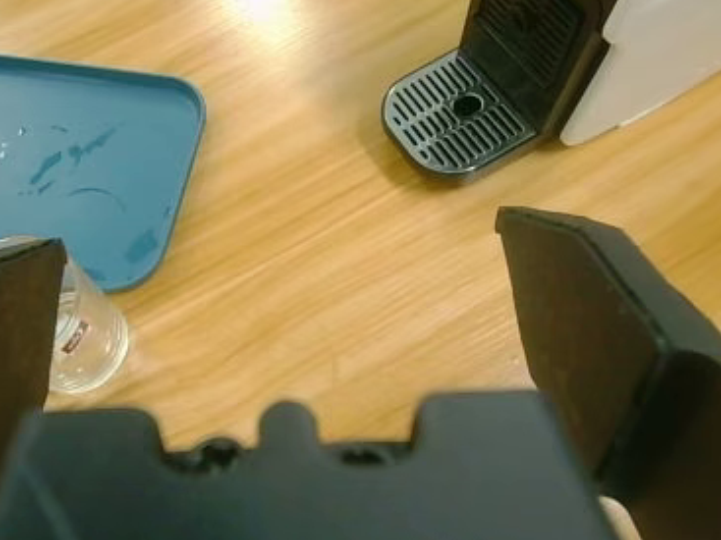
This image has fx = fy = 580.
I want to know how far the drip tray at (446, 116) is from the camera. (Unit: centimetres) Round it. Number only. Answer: 38
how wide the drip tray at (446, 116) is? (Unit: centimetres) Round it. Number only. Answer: 9
